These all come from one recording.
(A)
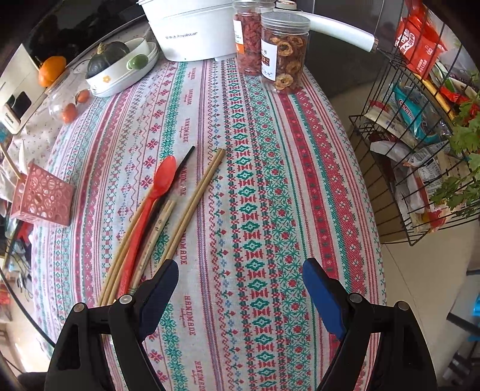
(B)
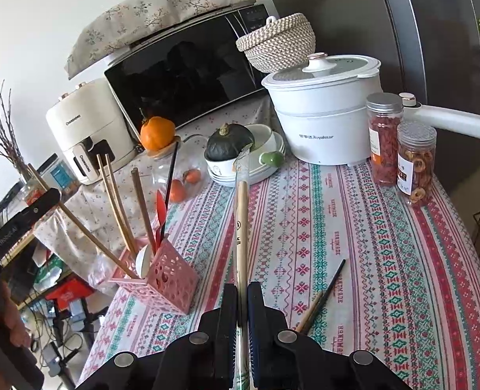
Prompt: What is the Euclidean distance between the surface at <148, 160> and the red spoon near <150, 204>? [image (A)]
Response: 66 millimeters

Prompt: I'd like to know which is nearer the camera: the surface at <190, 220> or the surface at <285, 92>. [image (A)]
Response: The surface at <190, 220>, it seems.

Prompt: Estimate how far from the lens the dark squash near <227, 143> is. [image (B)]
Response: Looks like 464 millimeters.

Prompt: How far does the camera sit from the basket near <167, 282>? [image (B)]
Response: I'd estimate 287 millimeters.

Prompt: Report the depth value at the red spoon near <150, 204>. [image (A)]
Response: Its depth is about 181 millimeters.

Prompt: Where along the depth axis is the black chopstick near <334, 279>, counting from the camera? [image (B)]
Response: 270 millimeters from the camera.

